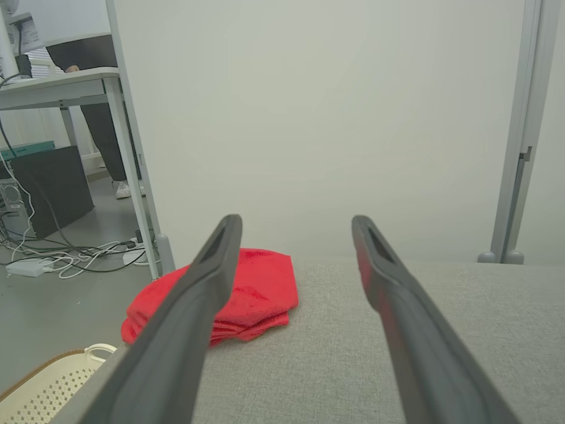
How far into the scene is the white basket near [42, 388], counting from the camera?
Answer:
24.2 in
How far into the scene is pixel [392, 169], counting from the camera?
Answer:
27.0 in
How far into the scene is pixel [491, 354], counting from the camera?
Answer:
10.4 in
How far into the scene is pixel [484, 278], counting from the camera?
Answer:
15.5 in
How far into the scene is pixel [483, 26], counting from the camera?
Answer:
21.0 in
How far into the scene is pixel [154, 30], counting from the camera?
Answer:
29.5 in
